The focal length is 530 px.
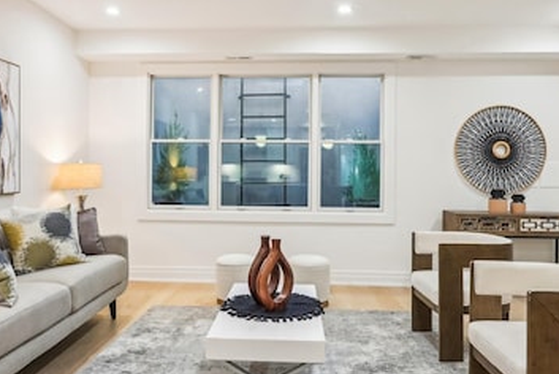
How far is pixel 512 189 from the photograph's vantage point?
5.68 meters

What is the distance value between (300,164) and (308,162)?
0.09m

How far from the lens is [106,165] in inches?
225

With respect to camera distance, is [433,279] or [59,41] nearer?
[433,279]

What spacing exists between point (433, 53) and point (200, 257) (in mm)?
3207

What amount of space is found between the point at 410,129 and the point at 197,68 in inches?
94.3

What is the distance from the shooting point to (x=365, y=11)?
4691 mm

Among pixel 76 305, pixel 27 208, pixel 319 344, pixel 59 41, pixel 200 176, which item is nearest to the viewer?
pixel 319 344

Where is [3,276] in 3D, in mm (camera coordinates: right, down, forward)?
(-1496, 482, 2823)

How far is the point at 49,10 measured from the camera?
4.61m

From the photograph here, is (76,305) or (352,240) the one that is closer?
(76,305)

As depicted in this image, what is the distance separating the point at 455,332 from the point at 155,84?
3998 mm

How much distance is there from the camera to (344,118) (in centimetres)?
583

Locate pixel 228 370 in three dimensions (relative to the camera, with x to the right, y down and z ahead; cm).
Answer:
(-31, 108, 320)

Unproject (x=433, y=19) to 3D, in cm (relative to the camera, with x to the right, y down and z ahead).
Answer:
(143, -157, 497)

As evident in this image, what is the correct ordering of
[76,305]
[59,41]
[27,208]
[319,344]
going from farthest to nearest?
[59,41]
[27,208]
[76,305]
[319,344]

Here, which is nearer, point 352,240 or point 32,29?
point 32,29

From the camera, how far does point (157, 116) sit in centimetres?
584

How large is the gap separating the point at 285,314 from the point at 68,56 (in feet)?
12.2

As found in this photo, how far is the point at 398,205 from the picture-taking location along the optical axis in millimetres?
5723

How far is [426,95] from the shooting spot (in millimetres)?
5699

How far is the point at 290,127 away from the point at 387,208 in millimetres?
1348

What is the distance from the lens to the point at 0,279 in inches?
110
